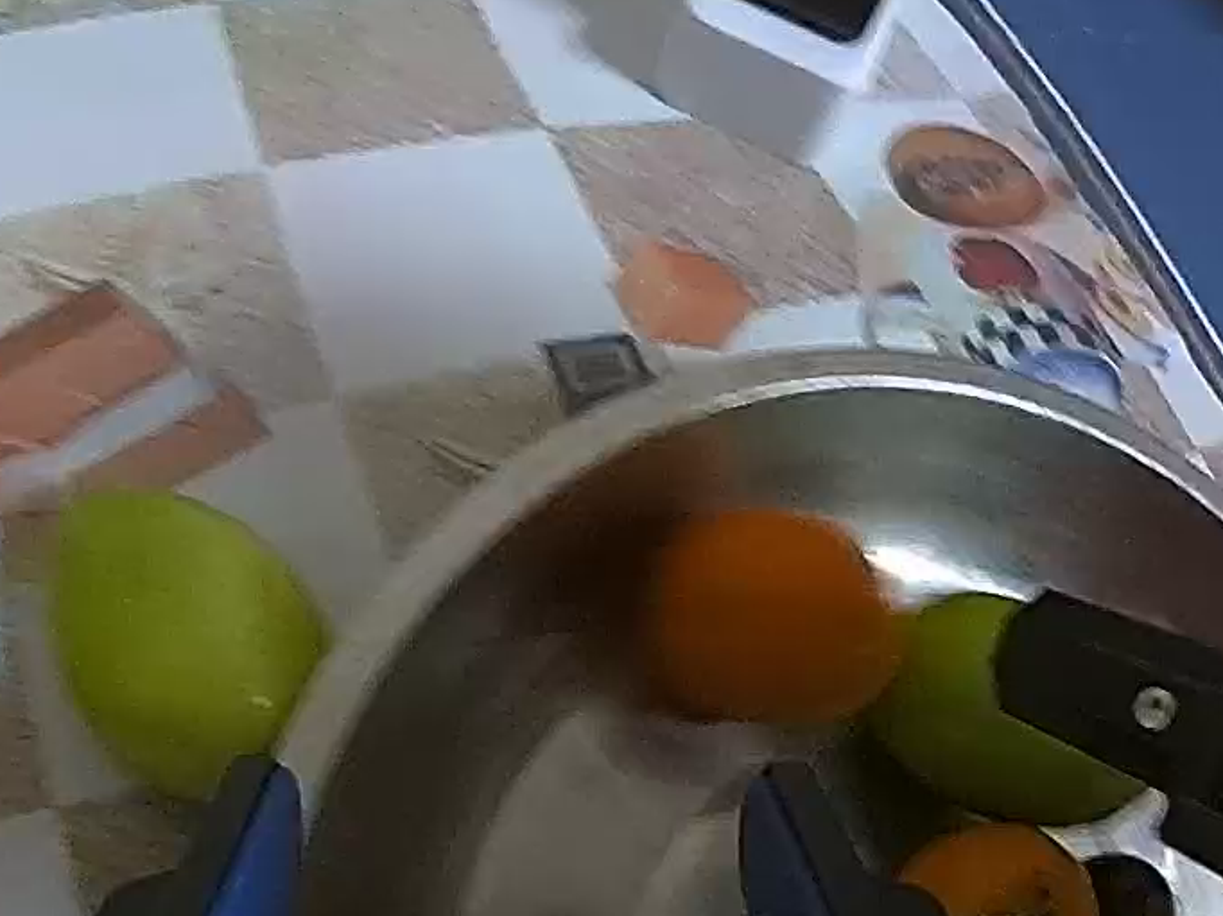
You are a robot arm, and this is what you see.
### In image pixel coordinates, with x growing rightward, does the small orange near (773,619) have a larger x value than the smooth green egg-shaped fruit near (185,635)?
Yes.

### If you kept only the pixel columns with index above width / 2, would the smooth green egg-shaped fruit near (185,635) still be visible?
No.

